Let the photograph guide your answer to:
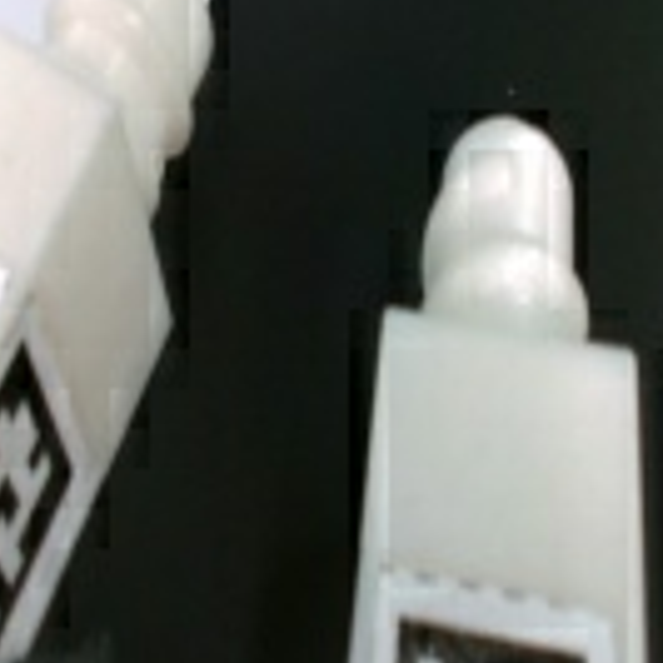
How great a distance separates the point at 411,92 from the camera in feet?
0.473

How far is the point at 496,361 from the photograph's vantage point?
0.293 ft

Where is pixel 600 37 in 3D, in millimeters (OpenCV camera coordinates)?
(51, -31, 144)

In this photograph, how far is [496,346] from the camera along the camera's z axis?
0.295ft

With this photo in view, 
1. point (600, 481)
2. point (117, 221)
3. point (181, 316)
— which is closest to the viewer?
point (600, 481)

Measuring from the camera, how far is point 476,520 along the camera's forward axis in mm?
84

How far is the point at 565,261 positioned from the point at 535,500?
0.027m

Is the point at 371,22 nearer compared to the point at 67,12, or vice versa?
the point at 67,12

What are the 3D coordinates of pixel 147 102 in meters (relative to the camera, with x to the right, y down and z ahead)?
(-0.028, -0.020, 0.122)

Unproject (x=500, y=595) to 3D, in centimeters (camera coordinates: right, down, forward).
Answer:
(1.8, 1.5, 8.1)

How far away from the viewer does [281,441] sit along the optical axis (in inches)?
4.85

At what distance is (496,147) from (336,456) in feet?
0.120

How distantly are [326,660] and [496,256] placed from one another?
0.040 m

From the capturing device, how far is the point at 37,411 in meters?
0.106

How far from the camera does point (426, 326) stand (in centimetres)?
9.2

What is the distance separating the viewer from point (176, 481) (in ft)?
0.401

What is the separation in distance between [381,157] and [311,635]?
51 mm

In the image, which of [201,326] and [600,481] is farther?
[201,326]

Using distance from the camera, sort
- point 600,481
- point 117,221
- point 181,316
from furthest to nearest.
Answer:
point 181,316
point 117,221
point 600,481

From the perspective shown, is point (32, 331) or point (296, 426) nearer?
point (32, 331)

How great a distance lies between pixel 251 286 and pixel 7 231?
42 mm

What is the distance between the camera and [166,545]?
11.9cm
